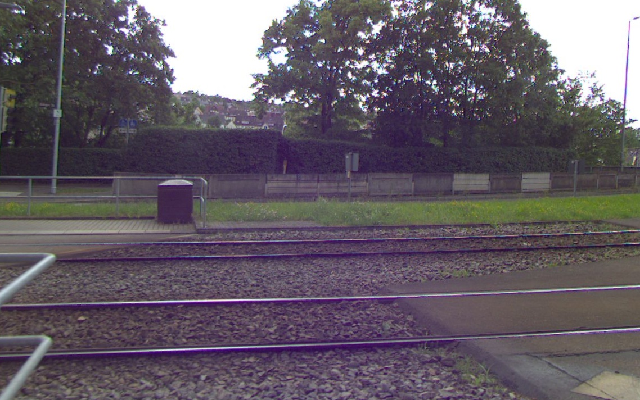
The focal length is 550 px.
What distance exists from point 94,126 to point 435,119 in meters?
17.1

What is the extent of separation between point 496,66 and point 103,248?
20.8 metres

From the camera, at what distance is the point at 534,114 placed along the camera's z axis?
96.2ft

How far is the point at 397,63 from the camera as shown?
24.8m

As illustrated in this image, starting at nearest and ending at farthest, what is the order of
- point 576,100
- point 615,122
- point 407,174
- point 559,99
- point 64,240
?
point 64,240 → point 407,174 → point 559,99 → point 615,122 → point 576,100

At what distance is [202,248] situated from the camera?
886 cm

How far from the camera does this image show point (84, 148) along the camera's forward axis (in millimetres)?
24988

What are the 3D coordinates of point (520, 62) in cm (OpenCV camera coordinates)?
(939, -622, 2600)

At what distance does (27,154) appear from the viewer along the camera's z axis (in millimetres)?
25468

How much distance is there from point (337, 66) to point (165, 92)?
8.45m

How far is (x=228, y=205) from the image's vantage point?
40.8 feet

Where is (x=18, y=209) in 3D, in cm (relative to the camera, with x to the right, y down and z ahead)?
(-680, 20, 1226)

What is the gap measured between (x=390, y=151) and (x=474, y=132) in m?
5.34

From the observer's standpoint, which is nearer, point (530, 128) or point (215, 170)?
point (215, 170)

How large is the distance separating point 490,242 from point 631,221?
5777mm

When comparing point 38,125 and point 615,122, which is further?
point 615,122

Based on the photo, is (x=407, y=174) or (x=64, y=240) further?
(x=407, y=174)

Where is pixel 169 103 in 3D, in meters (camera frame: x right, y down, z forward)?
(-7.66, -4.71, 27.61)

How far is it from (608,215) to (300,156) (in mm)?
14172

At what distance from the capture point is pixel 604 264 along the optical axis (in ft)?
26.2

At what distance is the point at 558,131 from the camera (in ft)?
106

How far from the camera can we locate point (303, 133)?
2557 cm

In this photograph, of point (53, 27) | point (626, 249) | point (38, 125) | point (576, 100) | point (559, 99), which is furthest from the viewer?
point (576, 100)
